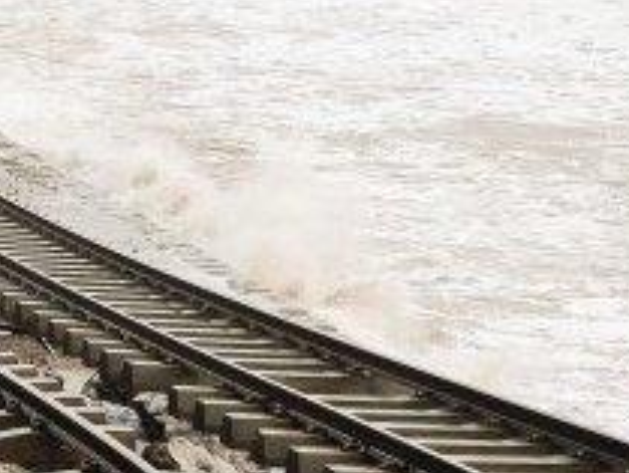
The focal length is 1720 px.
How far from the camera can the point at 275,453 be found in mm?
10756

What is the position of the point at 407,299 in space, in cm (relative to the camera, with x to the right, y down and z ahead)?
(97, 67, 1834)

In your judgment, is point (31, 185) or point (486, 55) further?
point (486, 55)

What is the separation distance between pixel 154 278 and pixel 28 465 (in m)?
5.09

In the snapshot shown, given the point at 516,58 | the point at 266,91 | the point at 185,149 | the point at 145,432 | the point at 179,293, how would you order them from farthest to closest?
the point at 516,58 → the point at 266,91 → the point at 185,149 → the point at 179,293 → the point at 145,432

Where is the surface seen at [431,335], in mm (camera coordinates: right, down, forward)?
(1139, 975, 17104)

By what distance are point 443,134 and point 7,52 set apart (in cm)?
1265

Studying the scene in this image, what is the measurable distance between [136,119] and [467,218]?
8.75m

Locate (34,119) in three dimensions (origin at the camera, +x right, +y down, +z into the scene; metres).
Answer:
(-4.80, -2.02, 29.23)

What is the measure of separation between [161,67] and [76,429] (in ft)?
90.2

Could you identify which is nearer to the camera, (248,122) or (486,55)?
(248,122)

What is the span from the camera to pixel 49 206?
67.5ft

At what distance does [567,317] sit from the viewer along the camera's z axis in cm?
1812

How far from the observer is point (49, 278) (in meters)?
14.5

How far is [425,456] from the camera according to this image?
10229mm

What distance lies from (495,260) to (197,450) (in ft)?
33.0

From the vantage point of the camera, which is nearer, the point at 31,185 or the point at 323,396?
the point at 323,396

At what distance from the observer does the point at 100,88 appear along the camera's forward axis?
3349cm

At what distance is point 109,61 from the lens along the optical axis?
124 ft

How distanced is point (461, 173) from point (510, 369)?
10.5 m

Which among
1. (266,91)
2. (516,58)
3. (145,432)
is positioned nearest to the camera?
(145,432)

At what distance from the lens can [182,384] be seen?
12045 millimetres

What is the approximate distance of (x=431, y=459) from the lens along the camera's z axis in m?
10.2
